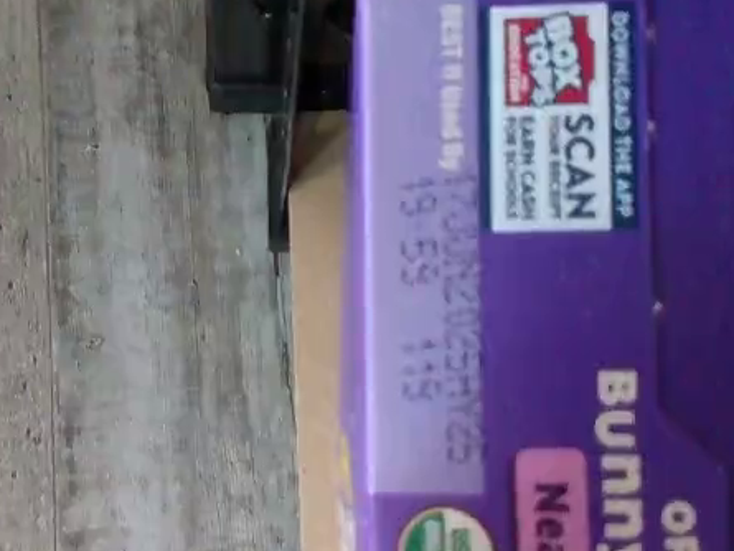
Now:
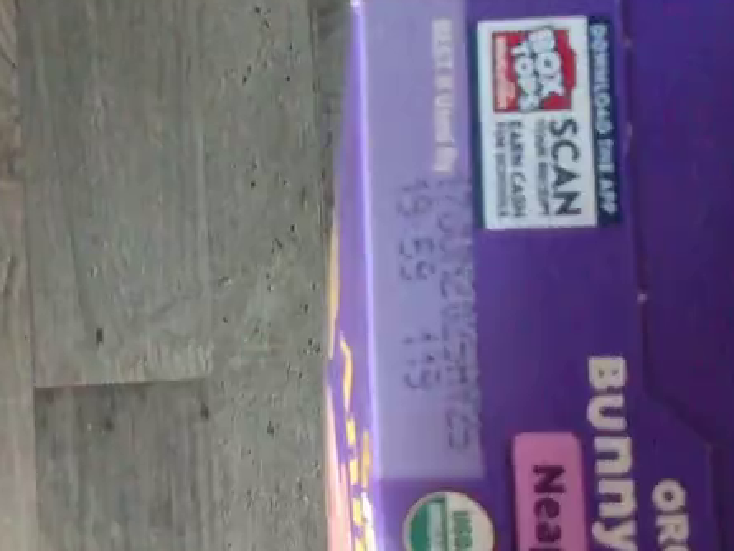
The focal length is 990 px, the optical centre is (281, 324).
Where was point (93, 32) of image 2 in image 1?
out of view
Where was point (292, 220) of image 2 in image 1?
[10, 274]
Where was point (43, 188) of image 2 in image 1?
out of view
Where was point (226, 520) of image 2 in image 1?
out of view
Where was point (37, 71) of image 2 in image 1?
out of view
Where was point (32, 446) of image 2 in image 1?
out of view
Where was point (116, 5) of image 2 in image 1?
out of view
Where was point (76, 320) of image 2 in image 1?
out of view
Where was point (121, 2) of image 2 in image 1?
out of view
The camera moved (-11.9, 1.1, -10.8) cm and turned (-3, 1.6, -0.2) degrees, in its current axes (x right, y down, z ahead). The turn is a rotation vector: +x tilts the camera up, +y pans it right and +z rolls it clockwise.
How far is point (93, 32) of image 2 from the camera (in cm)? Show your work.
Match in image 1: out of view, so can't triangulate
Estimated depth ≈ 48.2 cm
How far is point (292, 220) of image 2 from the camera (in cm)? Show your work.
Match in image 1: (10, 274)
Lens distortion: small
Corrected for the turn = (10, 274) rotated by (3, -1.6, 0.2) degrees = (-21, 220)
Disparity in x = -21 - 292 = -313 px
Pixels from centre = -21 - 281 = -302 px
Depth = (focal length · move right - pixels from centre · move ahead) / disparity = (990 · (-11.9) - (-302) · (-10.8)) / (-313) = (-11781 - 3261.6) / (-313) = -15042.6 / (-313) = 48.1 cm
